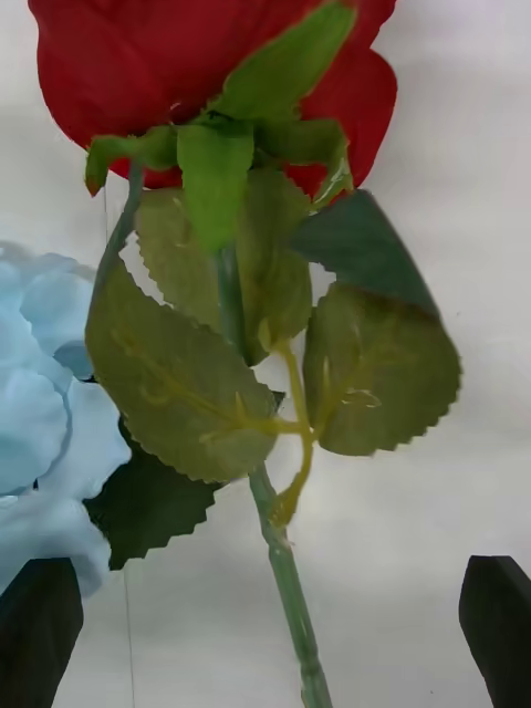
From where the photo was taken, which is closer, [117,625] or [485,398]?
[485,398]

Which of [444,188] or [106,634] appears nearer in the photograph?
[444,188]

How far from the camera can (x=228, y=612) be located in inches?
6.28

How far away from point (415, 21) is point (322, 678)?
216 mm

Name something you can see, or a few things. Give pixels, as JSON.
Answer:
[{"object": "red flower", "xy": [221, 66]}]

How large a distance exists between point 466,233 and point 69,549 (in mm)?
132

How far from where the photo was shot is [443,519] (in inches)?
5.57

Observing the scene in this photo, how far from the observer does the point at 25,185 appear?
0.478 ft

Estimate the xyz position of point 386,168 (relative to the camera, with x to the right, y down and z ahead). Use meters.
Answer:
(0.037, -0.055, 0.127)

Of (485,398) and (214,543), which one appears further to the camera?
(214,543)

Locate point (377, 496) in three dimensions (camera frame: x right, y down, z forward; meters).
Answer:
(0.039, 0.047, 0.144)

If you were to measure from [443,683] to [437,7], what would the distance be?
214mm

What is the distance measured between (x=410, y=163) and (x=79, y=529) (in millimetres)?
130

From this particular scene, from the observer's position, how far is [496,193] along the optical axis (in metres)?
0.124

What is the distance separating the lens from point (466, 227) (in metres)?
0.126

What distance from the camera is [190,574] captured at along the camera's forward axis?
0.523ft

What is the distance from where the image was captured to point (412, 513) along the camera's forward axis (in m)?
0.143

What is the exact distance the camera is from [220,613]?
0.160 meters
